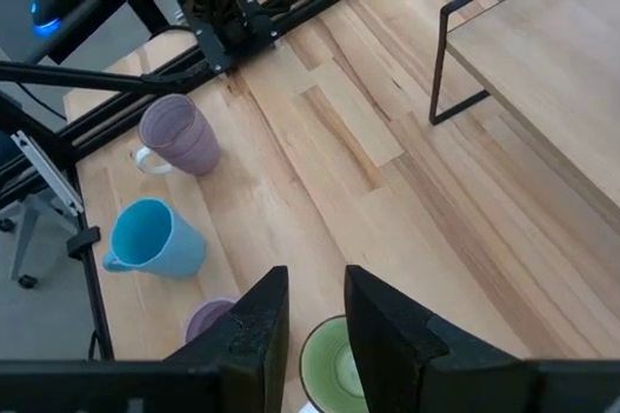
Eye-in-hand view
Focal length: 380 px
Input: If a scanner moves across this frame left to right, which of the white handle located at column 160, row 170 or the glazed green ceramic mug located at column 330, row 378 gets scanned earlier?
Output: The white handle
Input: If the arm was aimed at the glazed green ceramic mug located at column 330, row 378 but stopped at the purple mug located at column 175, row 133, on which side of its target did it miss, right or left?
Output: Left
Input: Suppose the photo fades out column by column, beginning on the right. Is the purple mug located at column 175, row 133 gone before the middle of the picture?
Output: No
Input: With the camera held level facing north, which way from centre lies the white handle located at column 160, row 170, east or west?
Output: West
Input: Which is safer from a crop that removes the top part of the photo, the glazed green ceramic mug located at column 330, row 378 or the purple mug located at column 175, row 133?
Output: The glazed green ceramic mug
